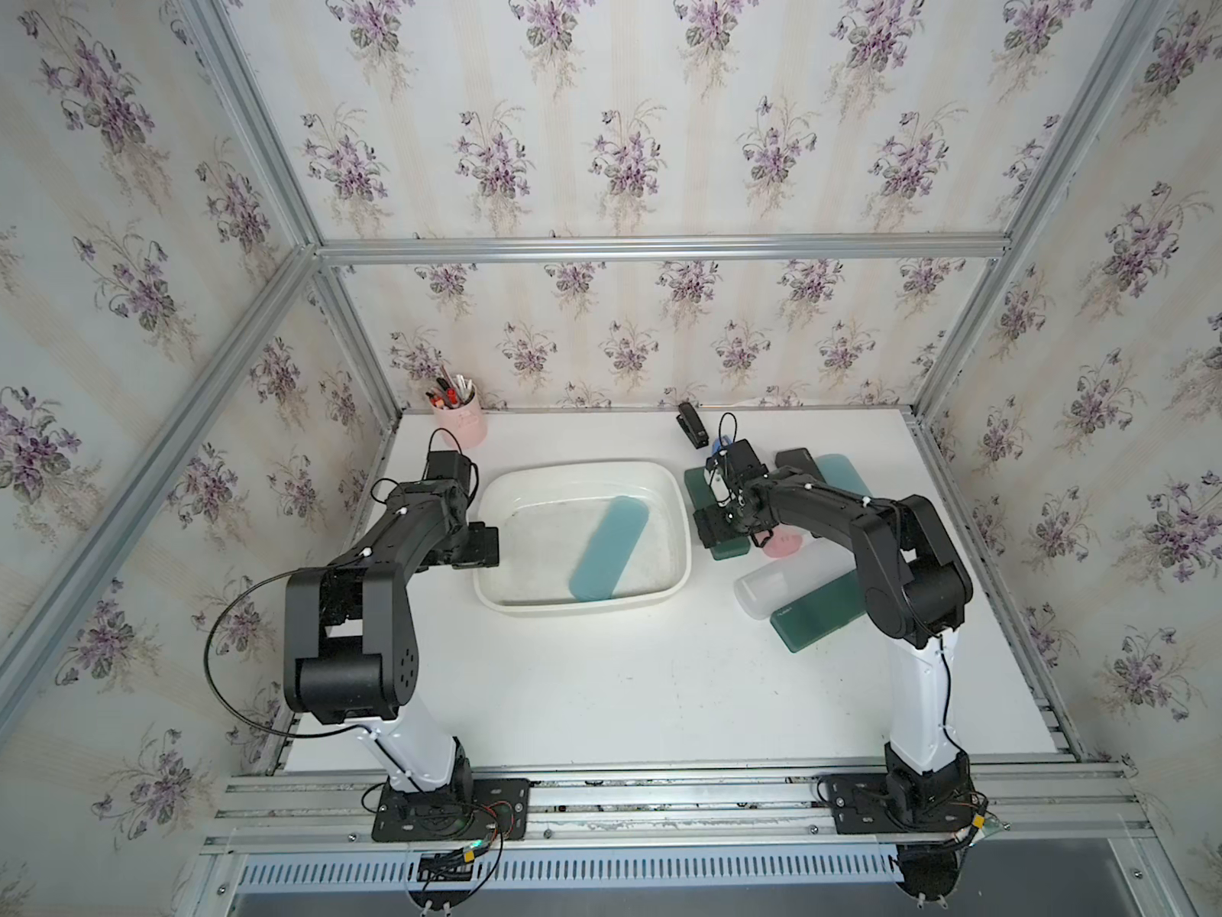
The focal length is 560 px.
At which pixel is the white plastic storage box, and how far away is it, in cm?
(548, 512), 106.0 cm
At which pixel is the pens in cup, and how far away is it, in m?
(444, 397), 1.073 m
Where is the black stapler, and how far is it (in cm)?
(691, 424), 116.3 cm
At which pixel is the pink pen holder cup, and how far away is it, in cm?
(468, 420), 109.9 cm
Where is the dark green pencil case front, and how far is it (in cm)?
(802, 623), 90.9 cm
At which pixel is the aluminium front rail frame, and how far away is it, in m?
(1055, 827), 0.742 m
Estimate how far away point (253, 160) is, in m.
0.820
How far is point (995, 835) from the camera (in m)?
0.705
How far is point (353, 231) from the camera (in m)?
0.947
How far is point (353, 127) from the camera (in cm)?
83.2
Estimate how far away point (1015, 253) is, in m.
0.965
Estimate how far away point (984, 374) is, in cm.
107.6
